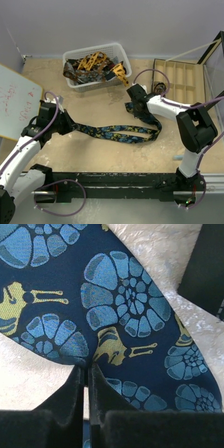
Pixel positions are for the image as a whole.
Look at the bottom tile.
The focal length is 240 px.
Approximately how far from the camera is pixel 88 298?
5.58 inches

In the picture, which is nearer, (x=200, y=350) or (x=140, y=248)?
(x=140, y=248)

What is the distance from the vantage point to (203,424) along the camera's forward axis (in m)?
0.034

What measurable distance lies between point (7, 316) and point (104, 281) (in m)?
0.060

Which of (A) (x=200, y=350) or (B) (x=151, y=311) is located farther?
(A) (x=200, y=350)

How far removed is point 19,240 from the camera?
124mm

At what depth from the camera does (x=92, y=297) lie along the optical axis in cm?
14.2

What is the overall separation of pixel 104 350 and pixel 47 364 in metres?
0.038

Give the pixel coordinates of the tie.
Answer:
(81, 289)

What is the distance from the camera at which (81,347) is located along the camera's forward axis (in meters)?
0.151

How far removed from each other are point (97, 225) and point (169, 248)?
1.66 inches

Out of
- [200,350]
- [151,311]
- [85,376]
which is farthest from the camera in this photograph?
[200,350]

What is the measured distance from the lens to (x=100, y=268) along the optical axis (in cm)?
13.7

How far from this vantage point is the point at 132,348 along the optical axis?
0.518 feet

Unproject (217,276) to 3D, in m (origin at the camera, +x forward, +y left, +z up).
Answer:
(0.117, -0.048, 0.027)

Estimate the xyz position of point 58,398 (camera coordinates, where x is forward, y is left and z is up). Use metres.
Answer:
(0.089, 0.020, -0.023)

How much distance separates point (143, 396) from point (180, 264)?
0.294ft

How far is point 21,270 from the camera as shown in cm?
13.0
